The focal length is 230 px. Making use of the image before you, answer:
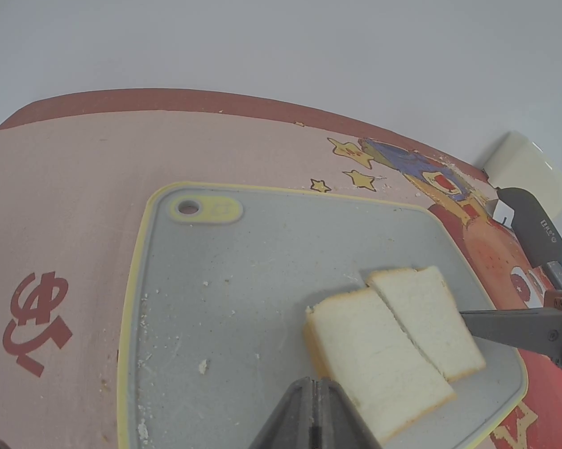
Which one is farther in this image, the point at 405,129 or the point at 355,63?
the point at 405,129

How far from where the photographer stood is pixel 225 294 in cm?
10.9

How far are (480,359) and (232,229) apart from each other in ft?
0.574

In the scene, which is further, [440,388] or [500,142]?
[500,142]

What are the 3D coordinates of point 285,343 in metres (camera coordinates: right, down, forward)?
(0.001, 0.054, 0.097)

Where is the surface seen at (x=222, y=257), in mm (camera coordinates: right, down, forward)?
(-32, 17, 125)

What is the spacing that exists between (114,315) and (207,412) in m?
0.061

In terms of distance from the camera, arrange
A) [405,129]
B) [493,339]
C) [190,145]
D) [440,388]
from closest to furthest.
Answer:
[440,388]
[493,339]
[190,145]
[405,129]

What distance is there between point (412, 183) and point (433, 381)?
25.6 centimetres

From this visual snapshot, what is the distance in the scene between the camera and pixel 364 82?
1.205ft

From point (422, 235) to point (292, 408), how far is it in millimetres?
187

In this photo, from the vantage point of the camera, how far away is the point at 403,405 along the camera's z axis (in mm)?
70

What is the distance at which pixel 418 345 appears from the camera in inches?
3.89

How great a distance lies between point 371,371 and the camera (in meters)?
0.082

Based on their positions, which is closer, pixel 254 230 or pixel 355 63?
pixel 254 230

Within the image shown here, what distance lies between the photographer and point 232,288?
113mm

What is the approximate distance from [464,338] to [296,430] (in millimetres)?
120

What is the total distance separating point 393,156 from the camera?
1.080ft

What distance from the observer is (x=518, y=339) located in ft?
0.269

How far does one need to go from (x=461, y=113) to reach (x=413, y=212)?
420 millimetres

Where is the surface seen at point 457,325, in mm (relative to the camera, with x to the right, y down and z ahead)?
(108, 59, 109)

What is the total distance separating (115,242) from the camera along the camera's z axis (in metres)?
0.120

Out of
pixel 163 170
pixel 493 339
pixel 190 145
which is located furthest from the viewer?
pixel 190 145
